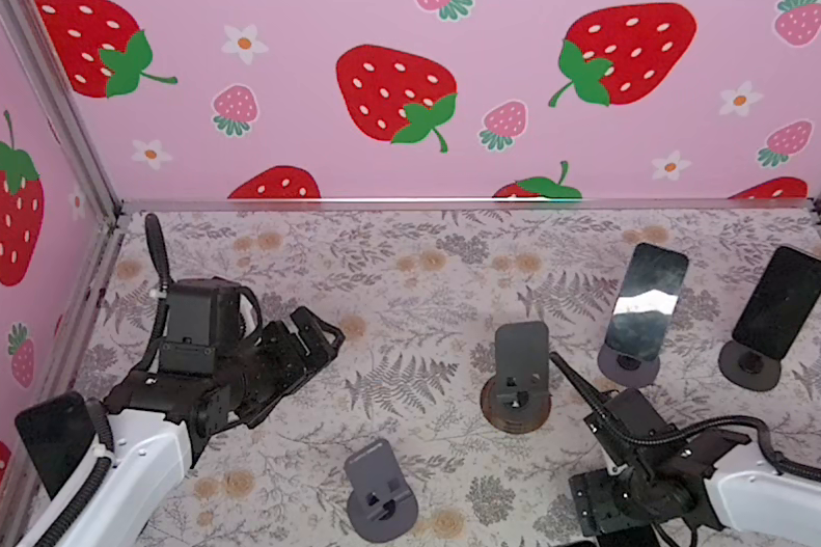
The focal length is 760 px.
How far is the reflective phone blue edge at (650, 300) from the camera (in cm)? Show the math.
True size ≈ 14.4 cm
Opposite edges: (635, 354), (664, 246)
Size in the image = sqrt((664 - 635)^2 + (354 - 246)^2) = 112 px
Distance from the camera = focal length * true size / size in the image = 760 * 14.4 / 112 = 97.7 cm
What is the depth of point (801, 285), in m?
0.940
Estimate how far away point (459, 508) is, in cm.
91.7
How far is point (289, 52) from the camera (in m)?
1.065
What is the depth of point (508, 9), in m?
1.012
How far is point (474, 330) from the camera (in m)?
1.090
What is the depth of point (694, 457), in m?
0.664
